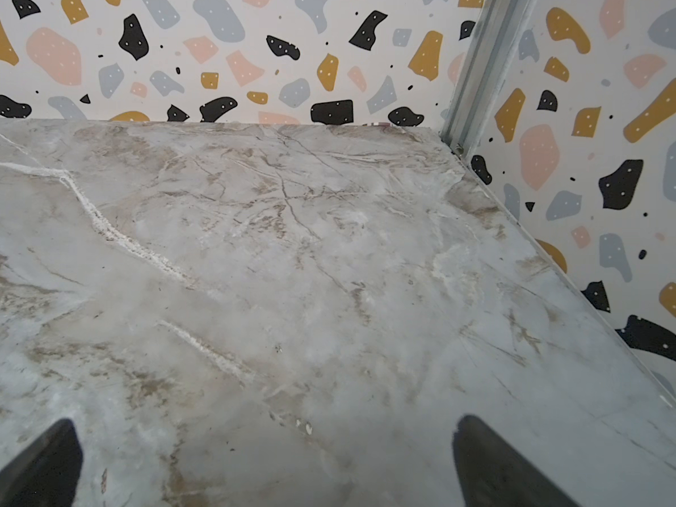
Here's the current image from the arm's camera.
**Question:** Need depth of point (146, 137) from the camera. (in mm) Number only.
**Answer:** 381

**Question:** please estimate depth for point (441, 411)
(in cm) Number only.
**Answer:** 22.9

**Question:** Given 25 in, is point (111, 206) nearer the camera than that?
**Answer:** yes

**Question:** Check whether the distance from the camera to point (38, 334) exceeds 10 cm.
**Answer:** yes

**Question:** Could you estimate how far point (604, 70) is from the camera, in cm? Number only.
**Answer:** 37.2

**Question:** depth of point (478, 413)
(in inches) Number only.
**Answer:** 9.2

